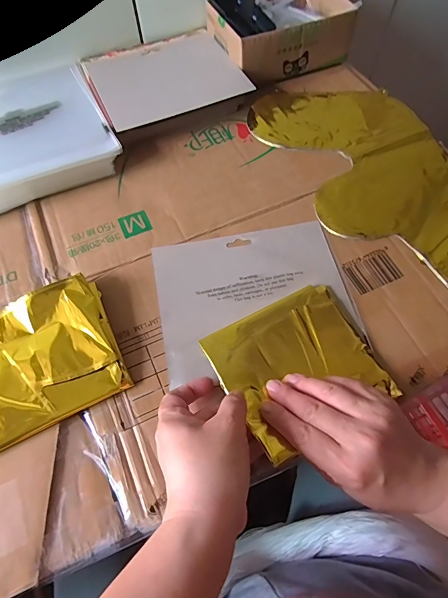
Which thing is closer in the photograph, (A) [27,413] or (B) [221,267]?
(A) [27,413]

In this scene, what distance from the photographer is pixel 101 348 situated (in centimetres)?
35.4

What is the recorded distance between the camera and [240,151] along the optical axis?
1.641 ft

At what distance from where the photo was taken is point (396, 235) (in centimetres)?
42.5

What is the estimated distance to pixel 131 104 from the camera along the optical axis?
1.706 ft

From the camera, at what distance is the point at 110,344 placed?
0.357 m

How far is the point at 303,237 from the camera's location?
429mm

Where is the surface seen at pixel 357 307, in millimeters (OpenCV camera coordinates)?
(138, 9, 386)

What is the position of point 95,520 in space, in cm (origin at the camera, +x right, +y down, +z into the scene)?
(-10.5, 18.2, 30.8)

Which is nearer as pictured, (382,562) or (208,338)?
(208,338)

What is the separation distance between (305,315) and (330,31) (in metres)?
0.435

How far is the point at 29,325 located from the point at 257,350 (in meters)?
0.221

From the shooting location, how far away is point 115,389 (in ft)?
1.143

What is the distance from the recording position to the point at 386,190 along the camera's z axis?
17.54 inches

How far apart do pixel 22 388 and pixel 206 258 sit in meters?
0.221

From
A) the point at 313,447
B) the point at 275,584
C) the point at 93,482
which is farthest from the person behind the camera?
the point at 275,584

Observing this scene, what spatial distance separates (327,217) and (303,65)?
0.290 m

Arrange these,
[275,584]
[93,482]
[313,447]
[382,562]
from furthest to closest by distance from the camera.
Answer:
[382,562], [275,584], [93,482], [313,447]

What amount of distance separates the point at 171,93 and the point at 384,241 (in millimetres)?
358

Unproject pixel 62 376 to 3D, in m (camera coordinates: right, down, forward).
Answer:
(-0.150, 0.072, 0.348)

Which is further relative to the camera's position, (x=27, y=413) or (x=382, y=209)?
(x=382, y=209)

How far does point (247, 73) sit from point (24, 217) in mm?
367

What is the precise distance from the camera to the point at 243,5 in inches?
22.29
